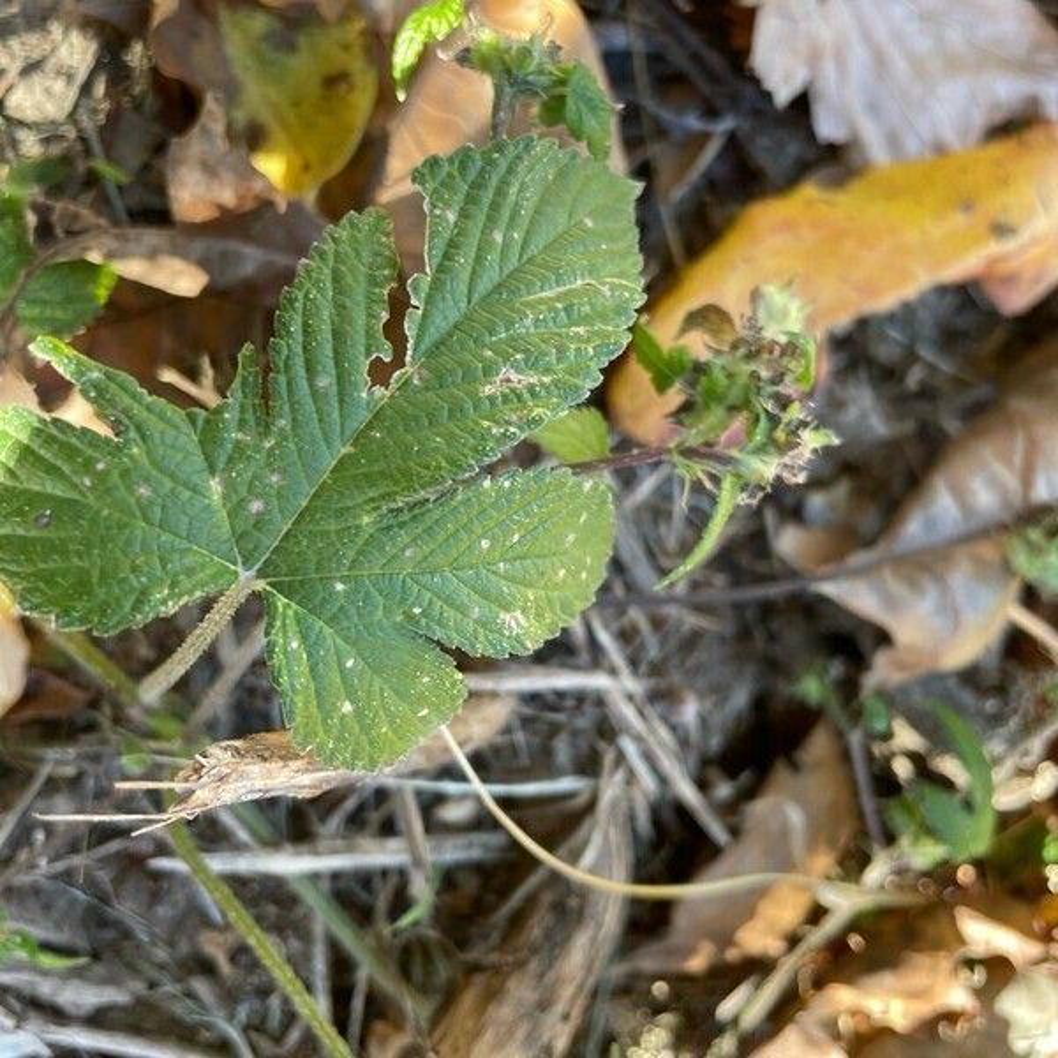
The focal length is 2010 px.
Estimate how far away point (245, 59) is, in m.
0.273
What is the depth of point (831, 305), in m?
0.298
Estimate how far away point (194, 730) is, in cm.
27.3
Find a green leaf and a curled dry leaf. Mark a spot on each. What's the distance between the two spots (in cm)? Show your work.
Green leaf: pixel (956, 806), depth ≈ 31.1 cm
Curled dry leaf: pixel (304, 769), depth ≈ 24.1 cm
Gap across the image ≈ 9.4 cm
Depth gap = 31.1 − 24.1 = 7.0 cm
Straight-line distance = √(gap across the image² + depth gap²) = √(9.4² + 7.0²) = 11.7 cm
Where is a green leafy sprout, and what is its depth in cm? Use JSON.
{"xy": [739, 406], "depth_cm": 24.0}
